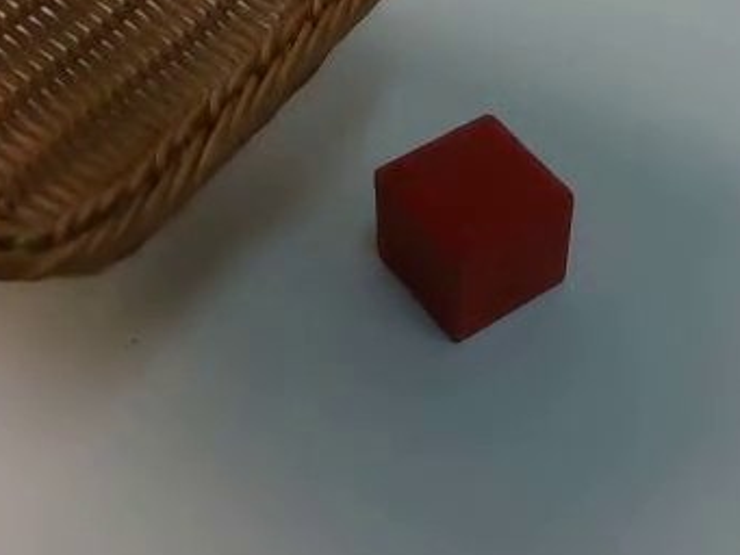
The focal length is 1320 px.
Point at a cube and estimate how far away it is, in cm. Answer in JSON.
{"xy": [476, 224], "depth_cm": 43.8}
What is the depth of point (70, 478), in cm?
43.1
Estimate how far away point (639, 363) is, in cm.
46.4
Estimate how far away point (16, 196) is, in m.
0.461
